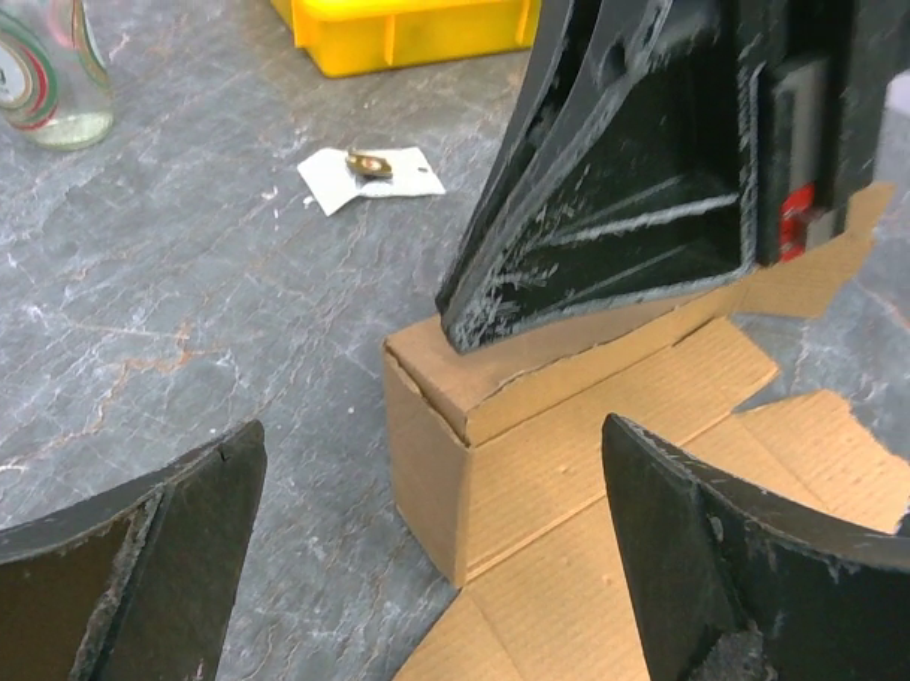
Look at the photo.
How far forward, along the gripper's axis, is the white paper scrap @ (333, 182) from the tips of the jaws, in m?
The forward distance from the fingertips along the approach axis to the white paper scrap @ (333, 182) is 0.241m.
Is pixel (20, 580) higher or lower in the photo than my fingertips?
Pixel (20, 580) is lower in the photo.
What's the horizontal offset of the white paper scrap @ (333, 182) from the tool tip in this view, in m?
Taken left-right from the claw, the white paper scrap @ (333, 182) is located 0.064m to the left.
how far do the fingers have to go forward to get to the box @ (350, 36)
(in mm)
To be level with the box @ (350, 36), the gripper must still advance 375mm.
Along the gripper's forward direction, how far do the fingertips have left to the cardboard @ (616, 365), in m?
The remaining forward travel before the fingers are even with the cardboard @ (616, 365) is 0.116m.
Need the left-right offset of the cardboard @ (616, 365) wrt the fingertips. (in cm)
Compared with the fingertips, the cardboard @ (616, 365) sits off to the side by 9.6cm to the right.
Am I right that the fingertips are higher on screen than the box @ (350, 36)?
No.
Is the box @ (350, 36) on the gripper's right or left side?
From the hand's current position, the box @ (350, 36) is to the left.
